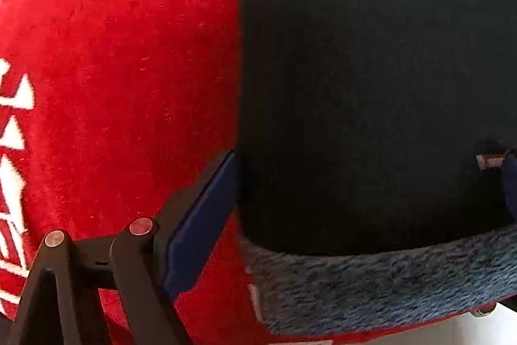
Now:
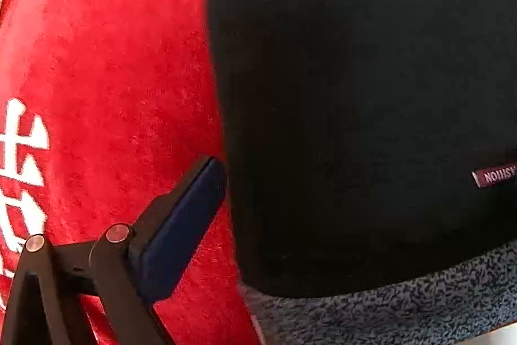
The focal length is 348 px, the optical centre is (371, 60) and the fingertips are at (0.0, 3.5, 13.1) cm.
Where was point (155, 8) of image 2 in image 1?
out of view
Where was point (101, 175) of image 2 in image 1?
[92, 135]
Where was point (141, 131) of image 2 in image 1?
[138, 89]
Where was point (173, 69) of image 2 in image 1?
[175, 29]
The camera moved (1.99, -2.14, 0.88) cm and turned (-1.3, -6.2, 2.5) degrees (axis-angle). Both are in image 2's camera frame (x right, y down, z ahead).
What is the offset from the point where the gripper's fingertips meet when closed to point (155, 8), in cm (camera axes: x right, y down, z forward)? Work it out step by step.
In image 1: out of view, so can't triangulate
Depth by eye: about 17.9 cm
Right of the camera: about -13.0 cm
Down from the camera: about -3.1 cm
Offset = (right, down, depth) - fingertips = (-13.0, -3.1, 17.9) - (0.0, 3.5, 13.1) = (-13.0, -6.6, 4.8) cm
Would the fingertips close on that exact spot? no
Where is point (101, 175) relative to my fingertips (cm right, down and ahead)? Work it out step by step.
In image 1: (92, 135)
Lens distortion: too large to triangulate
Depth by eye: about 13.9 cm
Right of the camera: about -14.7 cm
Down from the camera: about 6.3 cm
Offset = (right, down, depth) - fingertips = (-14.7, 6.3, 13.9) - (0.0, 3.5, 13.1) = (-14.7, 2.8, 0.8) cm
Would the fingertips close on that exact spot? no
